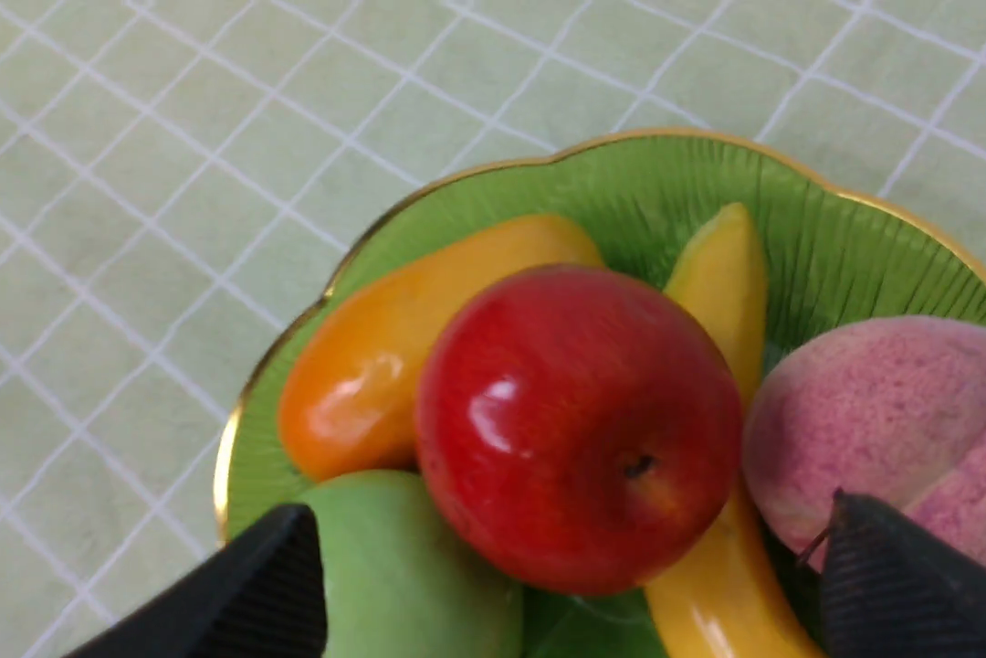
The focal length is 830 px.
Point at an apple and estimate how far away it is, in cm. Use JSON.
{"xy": [580, 398], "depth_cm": 17.9}
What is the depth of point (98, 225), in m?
0.36
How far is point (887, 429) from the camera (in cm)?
19.7
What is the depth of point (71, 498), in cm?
31.5
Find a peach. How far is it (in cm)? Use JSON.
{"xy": [912, 412], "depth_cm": 19.7}
